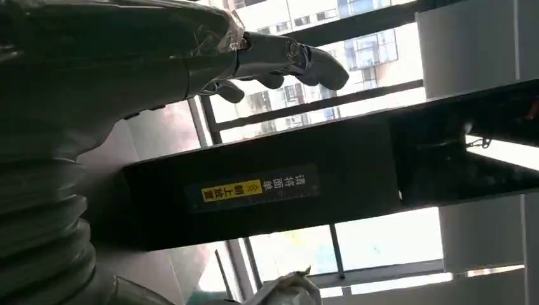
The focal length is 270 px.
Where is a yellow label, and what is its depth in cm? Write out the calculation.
Location: (244, 189)
Edge pixels: (202, 195), (261, 186)
Apparent span = sqrt((261 - 202)**2 + (195 - 186)**2) = 60 px
Actual span ~ 9.1 cm
Depth = focal length * actual span / apparent span = 270 * 9.1 / 60 = 41.0 cm
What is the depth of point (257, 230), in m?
0.409
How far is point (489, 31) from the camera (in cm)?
171.0
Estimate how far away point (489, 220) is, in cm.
183.3
